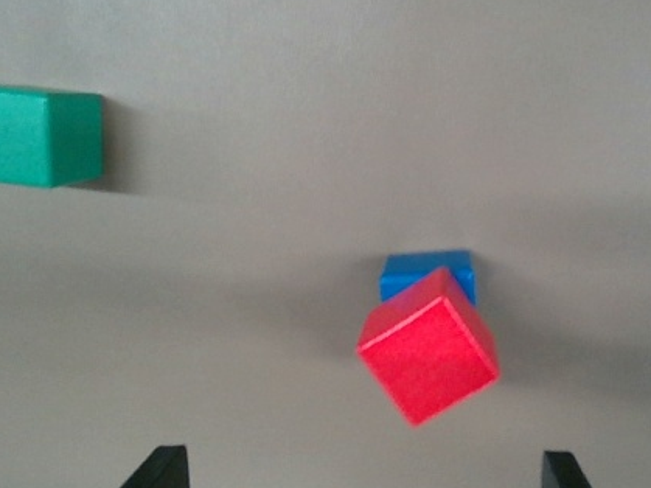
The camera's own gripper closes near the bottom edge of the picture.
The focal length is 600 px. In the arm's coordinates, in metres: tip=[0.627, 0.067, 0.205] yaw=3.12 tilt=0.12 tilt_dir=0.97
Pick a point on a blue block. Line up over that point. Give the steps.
Blue block: pixel (404, 268)
Where the gripper would land: (399, 330)
Offset right in the image ≈ -0.001 m
Offset up in the image ≈ 0.011 m
Image right, in the arm's axes = (cos(yaw), sin(yaw)) = (cos(3.12), sin(3.12)) = (-1.000, 0.022)
Image up, in the arm's axes = (-sin(yaw), cos(yaw)) = (-0.022, -1.000)
Move = offset right · image right + offset up · image up = -0.001 · (-1.000, 0.022) + 0.011 · (-0.022, -1.000) = (0.001, -0.011) m
Goal = tip + move = (0.627, 0.067) + (0.001, -0.011) = (0.628, 0.056) m
Length of the move = √(0.001² + (-0.011)²) = 0.011 m
Lined up to begin with (within 0.02 m)? 0.011 < 0.02, so yes
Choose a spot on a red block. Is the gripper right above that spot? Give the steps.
Red block: pixel (426, 344)
Where the gripper would land: (399, 330)
Offset right in the image ≈ 0.012 m
Offset up in the image ≈ -0.007 m
Image right, in the arm's axes = (cos(yaw), sin(yaw)) = (cos(3.12), sin(3.12)) = (-1.000, 0.022)
Image up, in the arm's axes = (-sin(yaw), cos(yaw)) = (-0.022, -1.000)
Move = offset right · image right + offset up · image up = 0.012 · (-1.000, 0.022) + (-0.007) · (-0.022, -1.000) = (-0.012, 0.007) m
Goal = tip + move = (0.627, 0.067) + (-0.012, 0.007) = (0.615, 0.074) m
Length of the move = √((-0.012)² + 0.007²) = 0.014 m
Lined up (within 0.02 m)? 0.014 < 0.02, so yes
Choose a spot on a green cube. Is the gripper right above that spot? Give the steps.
Green cube: pixel (25, 135)
Where the gripper would land: (399, 330)
Offset right in the image ≈ -0.194 m
Offset up in the image ≈ 0.087 m
Image right, in the arm's axes = (cos(yaw), sin(yaw)) = (cos(3.12), sin(3.12)) = (-1.000, 0.022)
Image up, in the arm's axes = (-sin(yaw), cos(yaw)) = (-0.022, -1.000)
Move = offset right · image right + offset up · image up = -0.194 · (-1.000, 0.022) + 0.087 · (-0.022, -1.000) = (0.192, -0.091) m
Goal = tip + move = (0.627, 0.067) + (0.192, -0.091) = (0.819, -0.024) m
Length of the move = √(0.192² + (-0.091)²) = 0.212 m
Lined up (within 0.02 m)? 0.212 ≥ 0.02, so no
